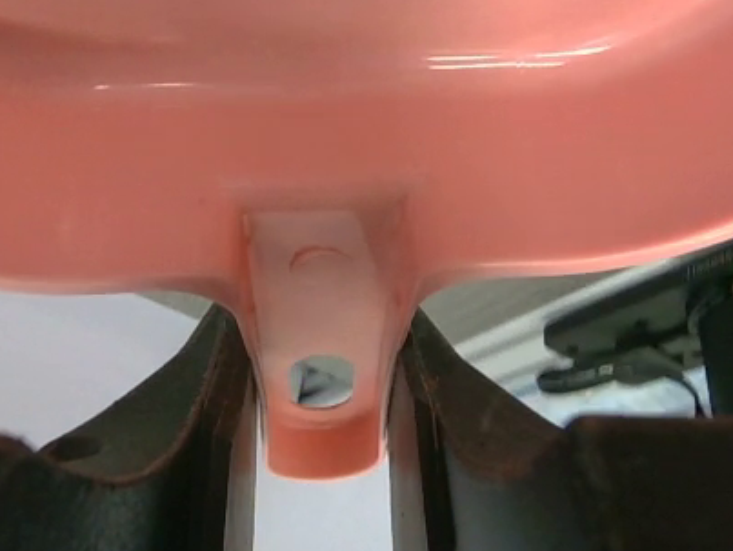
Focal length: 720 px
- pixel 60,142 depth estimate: 98 mm.
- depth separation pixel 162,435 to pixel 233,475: 24 mm.
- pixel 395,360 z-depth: 113 mm.
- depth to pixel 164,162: 100 mm.
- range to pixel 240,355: 110 mm.
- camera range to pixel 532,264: 96 mm.
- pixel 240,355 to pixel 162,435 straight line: 34 mm.
